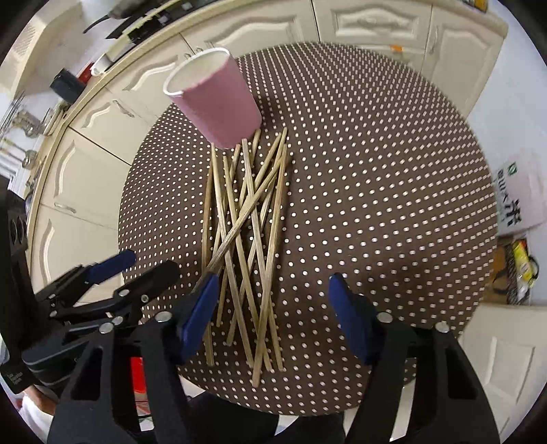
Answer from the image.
Is the cup at x=215, y=99 farther from the camera than point x=197, y=123?
Answer:
no
Between point x=363, y=174 and point x=97, y=280, which is further from where the shot was taken? Tell me briefly.
Answer:
Point x=363, y=174.
If I'm looking through this camera, how far away is point x=242, y=349 (cm)? Roughly is fine. Tell me briefly.
Answer:
It's roughly 19 cm from the lens.
What's the distance to point x=284, y=138 from the camera position (cm)? Roughly is fine. Tell me briefly.
Answer:
23 cm from the camera.
In this picture, how far from the camera is point x=276, y=399 (cm)? Roughly is fine. Tell me briefly.
Answer:
The camera is 16 cm from point x=276, y=399.
Need depth of point x=317, y=216 from the camera. Report lengths in cm. Roughly is fine. Tell me briefly.
Answer:
Around 20 cm.
Determine the distance from point x=284, y=138 to the cup at x=215, y=99. Report lengths in cm. Roughly is fine. Tell me briefly.
Answer:
About 9 cm apart.
